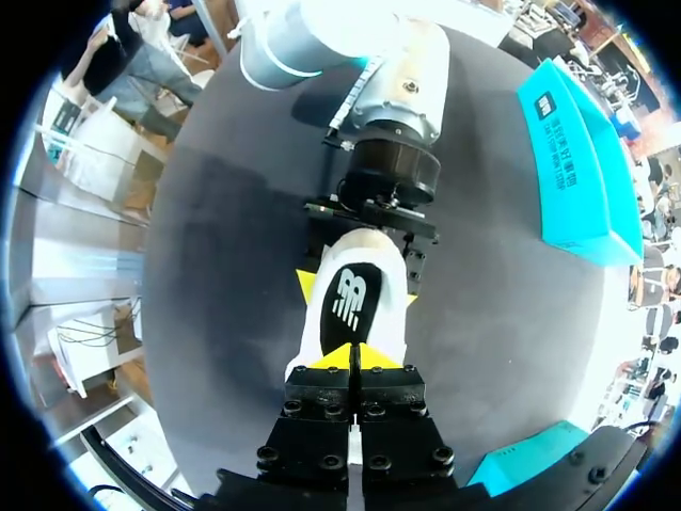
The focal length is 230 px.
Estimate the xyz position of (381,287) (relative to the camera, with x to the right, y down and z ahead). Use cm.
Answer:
(4.0, 3.2, 21.7)

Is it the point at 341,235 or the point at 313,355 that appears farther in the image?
the point at 341,235

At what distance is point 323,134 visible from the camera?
0.274 meters

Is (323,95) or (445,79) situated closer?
(445,79)

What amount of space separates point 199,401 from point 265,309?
21.1cm

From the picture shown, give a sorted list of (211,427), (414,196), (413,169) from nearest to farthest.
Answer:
(413,169) → (414,196) → (211,427)

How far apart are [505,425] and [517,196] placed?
0.406 m

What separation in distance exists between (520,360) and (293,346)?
34.9 centimetres

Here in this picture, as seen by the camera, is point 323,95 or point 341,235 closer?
point 341,235

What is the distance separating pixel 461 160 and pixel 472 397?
13.89 inches

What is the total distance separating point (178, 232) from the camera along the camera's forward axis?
0.266 m

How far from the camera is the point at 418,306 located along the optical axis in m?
0.255

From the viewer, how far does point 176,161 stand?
0.902 ft

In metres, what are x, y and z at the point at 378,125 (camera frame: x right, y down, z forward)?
(0.033, -0.122, 0.182)

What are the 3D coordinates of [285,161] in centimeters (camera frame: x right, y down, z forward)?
(-7.3, -12.3, 27.1)

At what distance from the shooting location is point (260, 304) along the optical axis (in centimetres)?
25.7

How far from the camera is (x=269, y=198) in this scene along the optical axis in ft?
0.876

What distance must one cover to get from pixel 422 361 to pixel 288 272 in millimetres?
199

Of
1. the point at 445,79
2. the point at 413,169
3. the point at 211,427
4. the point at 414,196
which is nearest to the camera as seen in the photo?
the point at 413,169

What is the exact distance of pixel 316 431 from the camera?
0.186 ft

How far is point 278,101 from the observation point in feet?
0.921

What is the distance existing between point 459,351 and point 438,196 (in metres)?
0.208

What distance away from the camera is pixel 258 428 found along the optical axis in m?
0.242
